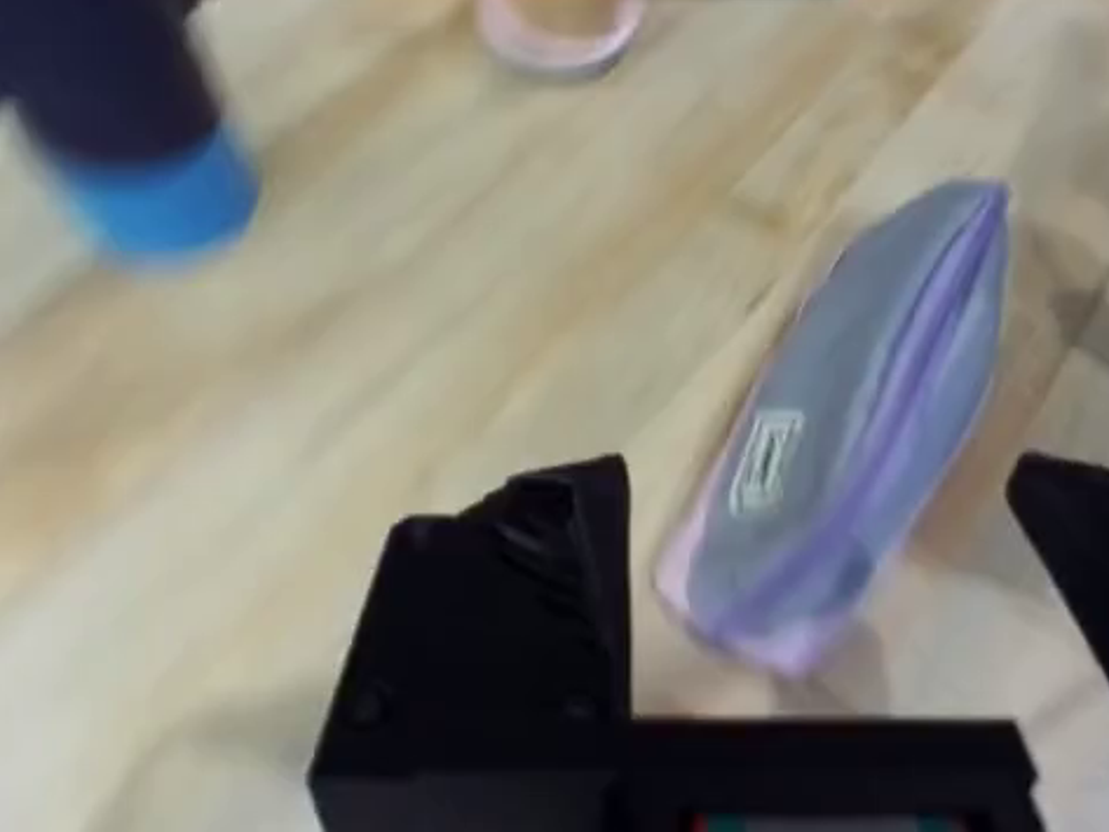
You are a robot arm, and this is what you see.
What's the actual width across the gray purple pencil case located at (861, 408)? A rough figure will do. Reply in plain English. Maybe 8 cm.
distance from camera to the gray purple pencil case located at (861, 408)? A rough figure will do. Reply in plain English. The gray purple pencil case located at (861, 408) sits about 28 cm away.
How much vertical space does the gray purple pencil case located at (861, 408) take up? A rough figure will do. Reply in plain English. Its top is 10 cm up.
